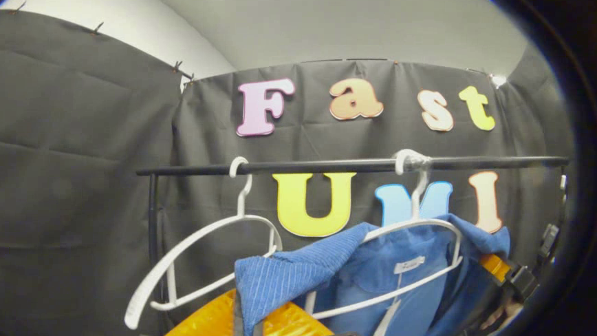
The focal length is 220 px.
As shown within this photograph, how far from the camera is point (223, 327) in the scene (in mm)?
75

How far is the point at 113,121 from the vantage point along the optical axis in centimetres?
69.3

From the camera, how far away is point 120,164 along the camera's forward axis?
70.0cm

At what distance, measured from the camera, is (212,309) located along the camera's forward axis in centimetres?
9.2

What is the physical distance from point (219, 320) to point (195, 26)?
2.588 m

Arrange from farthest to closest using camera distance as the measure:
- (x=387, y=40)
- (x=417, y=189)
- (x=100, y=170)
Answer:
(x=387, y=40)
(x=100, y=170)
(x=417, y=189)

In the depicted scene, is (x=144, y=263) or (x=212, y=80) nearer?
(x=144, y=263)

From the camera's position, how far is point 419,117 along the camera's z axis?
2.943 ft

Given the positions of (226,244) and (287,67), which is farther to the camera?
(287,67)

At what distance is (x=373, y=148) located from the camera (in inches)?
35.15

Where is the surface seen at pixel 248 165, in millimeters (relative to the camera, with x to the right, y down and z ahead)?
(-71, -4, 307)

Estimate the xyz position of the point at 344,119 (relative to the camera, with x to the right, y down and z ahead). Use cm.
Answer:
(21.2, -23.9, 94.0)

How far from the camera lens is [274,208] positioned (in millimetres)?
848

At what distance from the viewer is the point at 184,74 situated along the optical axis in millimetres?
1191

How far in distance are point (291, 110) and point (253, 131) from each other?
209 millimetres

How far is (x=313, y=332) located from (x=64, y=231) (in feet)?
2.800

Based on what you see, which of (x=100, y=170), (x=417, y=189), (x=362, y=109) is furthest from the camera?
(x=362, y=109)

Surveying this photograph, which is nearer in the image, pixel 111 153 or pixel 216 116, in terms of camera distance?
pixel 111 153

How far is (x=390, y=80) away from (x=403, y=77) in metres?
0.093

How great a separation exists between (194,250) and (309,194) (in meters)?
0.532

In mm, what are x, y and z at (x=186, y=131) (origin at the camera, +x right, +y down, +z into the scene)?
(-557, -216, 996)

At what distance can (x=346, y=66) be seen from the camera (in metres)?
1.012

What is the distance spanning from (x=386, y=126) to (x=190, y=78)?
118.3 cm
